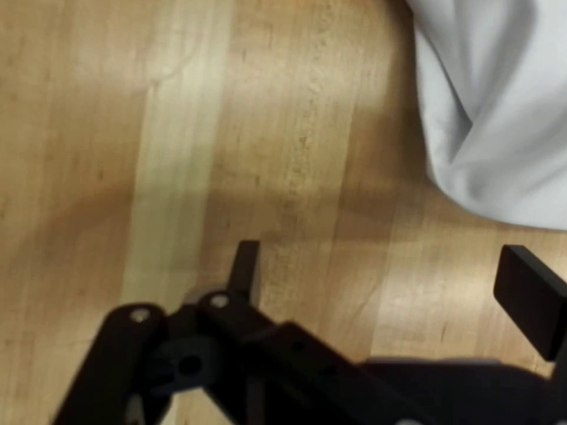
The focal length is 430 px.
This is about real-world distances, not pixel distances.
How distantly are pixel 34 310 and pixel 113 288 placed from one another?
0.093ft

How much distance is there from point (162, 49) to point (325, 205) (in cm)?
8.8

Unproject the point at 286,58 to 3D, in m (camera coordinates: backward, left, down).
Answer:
(-0.174, -0.001, -0.062)

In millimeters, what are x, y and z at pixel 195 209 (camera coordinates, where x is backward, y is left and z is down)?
(-175, 35, -1)

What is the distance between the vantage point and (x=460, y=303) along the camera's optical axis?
0.203 metres

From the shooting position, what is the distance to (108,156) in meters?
0.166

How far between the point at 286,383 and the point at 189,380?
42mm

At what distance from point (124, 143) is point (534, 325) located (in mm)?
155

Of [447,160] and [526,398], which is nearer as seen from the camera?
[526,398]

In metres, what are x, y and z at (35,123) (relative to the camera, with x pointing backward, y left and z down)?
(-0.157, 0.088, -0.032)

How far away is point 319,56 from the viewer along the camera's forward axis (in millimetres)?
177

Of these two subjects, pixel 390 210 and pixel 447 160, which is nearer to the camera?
pixel 447 160

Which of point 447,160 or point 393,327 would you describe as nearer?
point 447,160

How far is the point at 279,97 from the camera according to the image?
0.176 metres

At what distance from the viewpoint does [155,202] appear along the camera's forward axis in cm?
17.1

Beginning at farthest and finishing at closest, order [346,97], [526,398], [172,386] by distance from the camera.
1. [346,97]
2. [172,386]
3. [526,398]

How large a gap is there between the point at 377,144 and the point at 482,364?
4.41 inches

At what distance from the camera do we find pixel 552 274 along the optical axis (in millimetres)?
130

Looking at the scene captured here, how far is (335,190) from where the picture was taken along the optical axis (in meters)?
0.185

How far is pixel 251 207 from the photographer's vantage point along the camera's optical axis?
17.9 centimetres

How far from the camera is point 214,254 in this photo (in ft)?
0.584

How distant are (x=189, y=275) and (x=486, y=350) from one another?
0.483 feet

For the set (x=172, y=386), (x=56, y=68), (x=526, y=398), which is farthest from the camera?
(x=56, y=68)
